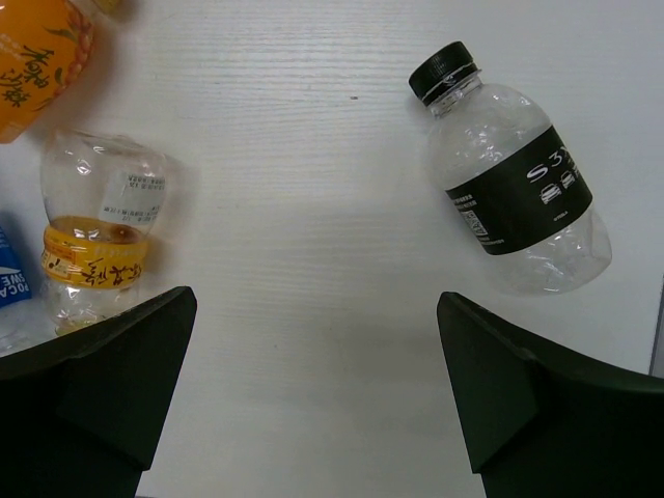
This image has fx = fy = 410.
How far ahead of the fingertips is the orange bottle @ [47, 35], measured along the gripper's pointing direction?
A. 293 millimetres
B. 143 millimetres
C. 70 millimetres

B

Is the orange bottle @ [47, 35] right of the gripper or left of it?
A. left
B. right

A

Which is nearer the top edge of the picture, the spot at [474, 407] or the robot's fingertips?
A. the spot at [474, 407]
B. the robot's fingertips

B

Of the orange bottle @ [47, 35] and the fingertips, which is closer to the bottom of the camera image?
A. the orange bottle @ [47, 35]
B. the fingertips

B

